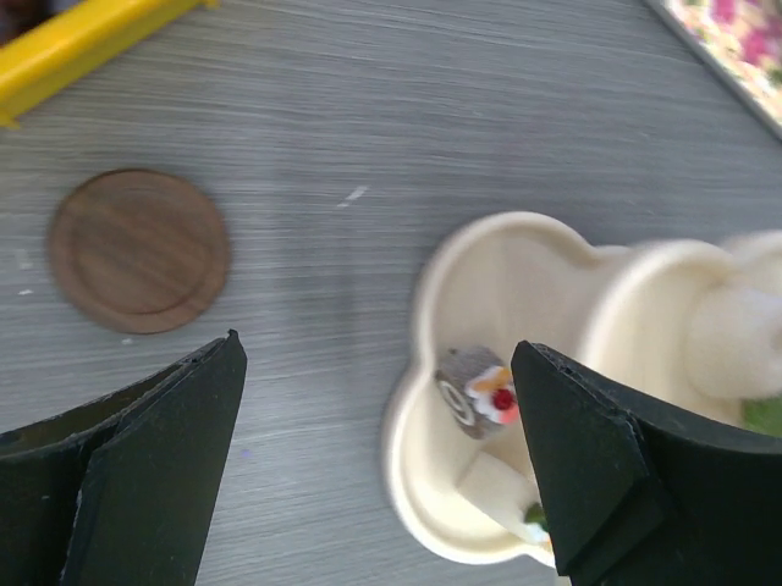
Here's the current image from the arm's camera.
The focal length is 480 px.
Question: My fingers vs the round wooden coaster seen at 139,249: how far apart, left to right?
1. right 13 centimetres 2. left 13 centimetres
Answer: 2

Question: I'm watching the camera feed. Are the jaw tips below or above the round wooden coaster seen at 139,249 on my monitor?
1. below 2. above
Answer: 1

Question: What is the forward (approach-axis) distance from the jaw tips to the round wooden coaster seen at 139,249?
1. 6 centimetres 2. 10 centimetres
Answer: 2

